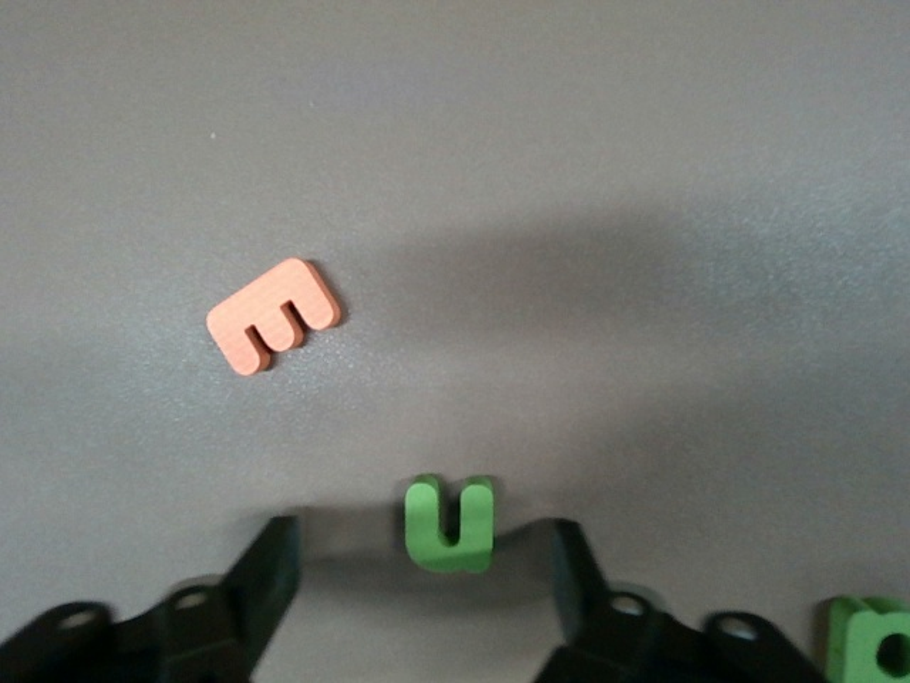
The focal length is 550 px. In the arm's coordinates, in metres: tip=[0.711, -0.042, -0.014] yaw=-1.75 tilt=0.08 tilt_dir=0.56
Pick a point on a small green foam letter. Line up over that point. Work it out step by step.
Small green foam letter: pixel (434, 551)
Where the gripper would land: (424, 556)
Gap right in the picture ≈ 0.005 m
Gap up in the picture ≈ 0.008 m
Picture right, in the arm's axes = (cos(yaw), sin(yaw)) = (cos(-1.75), sin(-1.75)) = (-0.178, -0.984)
Picture up, in the arm's axes = (-sin(yaw), cos(yaw)) = (0.984, -0.178)
Move = gap right × picture right + gap up × picture up = 0.005 × (-0.178, -0.984) + 0.008 × (0.984, -0.178) = (0.007, -0.006) m
New position = tip + move = (0.711, -0.042) + (0.007, -0.006) = (0.718, -0.048) m
Length of the move = √(0.007² + (-0.006)²) = 0.009 m
Lined up to begin with (within 0.02 m)? 0.009 < 0.02, so yes
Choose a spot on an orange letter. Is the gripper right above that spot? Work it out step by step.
Orange letter: pixel (260, 306)
Where the gripper would land: (424, 556)
Gap right in the picture ≈ -0.040 m
Gap up in the picture ≈ 0.074 m
Picture right, in the arm's axes = (cos(yaw), sin(yaw)) = (cos(-1.75), sin(-1.75)) = (-0.178, -0.984)
Picture up, in the arm's axes = (-sin(yaw), cos(yaw)) = (0.984, -0.178)
Move = gap right × picture right + gap up × picture up = -0.040 × (-0.178, -0.984) + 0.074 × (0.984, -0.178) = (0.080, 0.026) m
New position = tip + move = (0.711, -0.042) + (0.080, 0.026) = (0.791, -0.016) m
Length of the move = √(0.080² + 0.026²) = 0.084 m
Lined up (within 0.02 m)? 0.084 ≥ 0.02, so no
